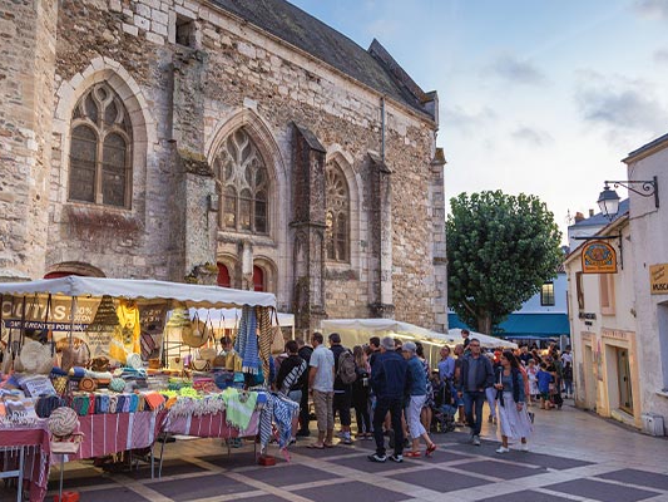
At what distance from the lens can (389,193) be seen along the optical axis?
20917 millimetres

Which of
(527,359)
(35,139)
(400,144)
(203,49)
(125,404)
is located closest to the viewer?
(125,404)

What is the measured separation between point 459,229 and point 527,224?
309 cm

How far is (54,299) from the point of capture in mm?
8999

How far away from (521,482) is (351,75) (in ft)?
50.3

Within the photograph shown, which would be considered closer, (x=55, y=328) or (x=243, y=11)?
(x=55, y=328)

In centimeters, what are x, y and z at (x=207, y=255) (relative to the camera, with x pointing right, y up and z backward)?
(-280, -10, -1338)

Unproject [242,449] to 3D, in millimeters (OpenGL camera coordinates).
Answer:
(-1323, -2865, -8776)

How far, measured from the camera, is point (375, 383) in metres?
8.44

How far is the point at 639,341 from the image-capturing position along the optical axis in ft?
40.1

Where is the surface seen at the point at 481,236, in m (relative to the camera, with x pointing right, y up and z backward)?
(6.90, 0.68, -29.25)

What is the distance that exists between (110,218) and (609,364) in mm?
12029

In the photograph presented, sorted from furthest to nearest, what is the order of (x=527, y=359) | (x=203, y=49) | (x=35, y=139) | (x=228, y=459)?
(x=527, y=359) → (x=203, y=49) → (x=35, y=139) → (x=228, y=459)

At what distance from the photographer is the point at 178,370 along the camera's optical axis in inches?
347

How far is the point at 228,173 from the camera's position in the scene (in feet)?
52.3

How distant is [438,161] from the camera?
960 inches

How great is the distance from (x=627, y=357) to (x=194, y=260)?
9.95 m

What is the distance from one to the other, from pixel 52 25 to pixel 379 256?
40.0 feet

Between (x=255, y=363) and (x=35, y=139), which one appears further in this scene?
(x=35, y=139)

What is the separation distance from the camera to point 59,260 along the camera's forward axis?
11527mm

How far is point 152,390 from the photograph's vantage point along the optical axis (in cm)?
712

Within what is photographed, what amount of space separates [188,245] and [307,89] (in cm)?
732

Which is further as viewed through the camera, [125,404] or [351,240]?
[351,240]
